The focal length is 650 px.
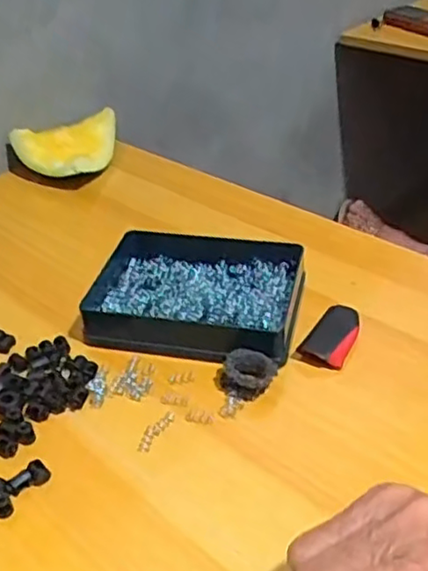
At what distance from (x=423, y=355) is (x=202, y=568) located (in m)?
0.209

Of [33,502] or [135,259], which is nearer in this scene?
[33,502]

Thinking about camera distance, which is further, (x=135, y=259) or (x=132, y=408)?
(x=135, y=259)

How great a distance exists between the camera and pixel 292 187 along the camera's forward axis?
4.006ft

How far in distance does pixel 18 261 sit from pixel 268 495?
319 mm

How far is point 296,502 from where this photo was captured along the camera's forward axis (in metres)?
0.351

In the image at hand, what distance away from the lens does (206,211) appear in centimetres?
61.5

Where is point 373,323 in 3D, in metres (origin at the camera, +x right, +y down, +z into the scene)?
(0.114, 0.028, 0.467)

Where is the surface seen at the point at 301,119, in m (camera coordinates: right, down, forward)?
(0.153, -0.293, 1.150)

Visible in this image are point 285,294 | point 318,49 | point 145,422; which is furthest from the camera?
point 318,49

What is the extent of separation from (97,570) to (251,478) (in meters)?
0.097

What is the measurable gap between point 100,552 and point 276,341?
170 mm

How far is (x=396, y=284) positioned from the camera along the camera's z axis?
1.660 feet

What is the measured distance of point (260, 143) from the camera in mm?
1141

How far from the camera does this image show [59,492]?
1.198ft

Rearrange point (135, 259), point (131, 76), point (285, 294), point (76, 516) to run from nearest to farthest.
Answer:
point (76, 516) < point (285, 294) < point (135, 259) < point (131, 76)

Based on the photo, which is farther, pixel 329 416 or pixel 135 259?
pixel 135 259

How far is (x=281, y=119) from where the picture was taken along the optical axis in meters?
1.129

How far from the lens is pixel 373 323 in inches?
18.39

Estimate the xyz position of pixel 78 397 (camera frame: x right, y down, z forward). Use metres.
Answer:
(-0.088, 0.073, 0.417)

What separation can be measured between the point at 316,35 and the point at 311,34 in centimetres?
1.3

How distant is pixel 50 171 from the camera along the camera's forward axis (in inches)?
25.70

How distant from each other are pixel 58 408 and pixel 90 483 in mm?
62
